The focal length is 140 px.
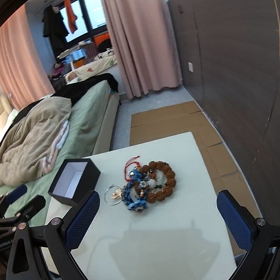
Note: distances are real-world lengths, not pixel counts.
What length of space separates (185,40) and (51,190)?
141.7 centimetres

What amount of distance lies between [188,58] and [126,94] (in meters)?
0.899

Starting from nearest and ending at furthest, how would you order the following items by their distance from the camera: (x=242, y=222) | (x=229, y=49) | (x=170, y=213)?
(x=242, y=222) → (x=170, y=213) → (x=229, y=49)

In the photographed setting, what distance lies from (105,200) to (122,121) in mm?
1200

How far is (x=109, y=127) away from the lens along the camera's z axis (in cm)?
110.0

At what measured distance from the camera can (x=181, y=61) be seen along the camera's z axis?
140.2cm

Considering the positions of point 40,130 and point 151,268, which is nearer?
point 151,268

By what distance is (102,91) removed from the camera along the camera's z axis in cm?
109.0

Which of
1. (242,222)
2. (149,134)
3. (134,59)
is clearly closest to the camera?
(242,222)

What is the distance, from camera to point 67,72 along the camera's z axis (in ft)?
6.122

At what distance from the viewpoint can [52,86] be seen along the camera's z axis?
1596mm

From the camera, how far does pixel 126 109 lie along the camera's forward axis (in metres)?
1.626

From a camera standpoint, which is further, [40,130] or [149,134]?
[149,134]

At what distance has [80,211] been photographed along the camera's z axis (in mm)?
77

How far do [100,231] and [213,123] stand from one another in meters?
1.038

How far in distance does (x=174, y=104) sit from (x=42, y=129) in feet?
4.002

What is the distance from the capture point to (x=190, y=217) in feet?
0.682

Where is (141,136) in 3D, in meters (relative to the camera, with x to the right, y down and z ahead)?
(0.013, -0.030, 1.150)

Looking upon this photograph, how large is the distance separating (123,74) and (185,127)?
0.953 meters

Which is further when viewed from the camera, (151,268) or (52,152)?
(52,152)

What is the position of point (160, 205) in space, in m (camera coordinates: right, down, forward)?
(0.037, 0.125, 0.248)

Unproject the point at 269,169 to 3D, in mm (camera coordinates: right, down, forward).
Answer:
(525, 109, 384)

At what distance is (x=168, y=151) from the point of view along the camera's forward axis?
344mm
